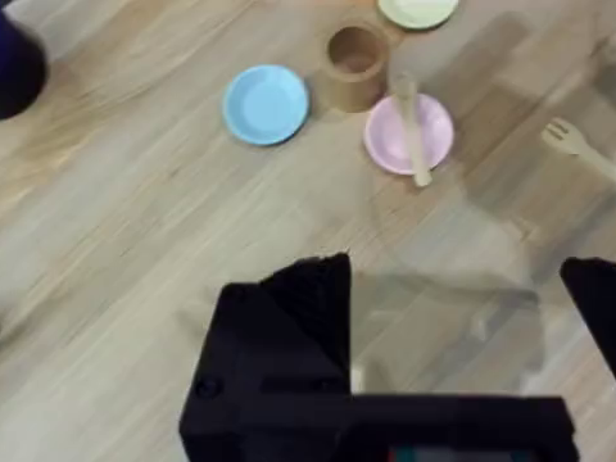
Determine the physical width of the light blue plate at (266, 96). Answer in a sentence.
To fit around the light blue plate at (266, 96), the fingers should spread 80 mm.
Checking: how far is the pink plate at (385, 127) from the brown cup at (357, 49)? Reply in plain English.
Straight-line distance, the pink plate at (385, 127) to the brown cup at (357, 49): 73 mm.
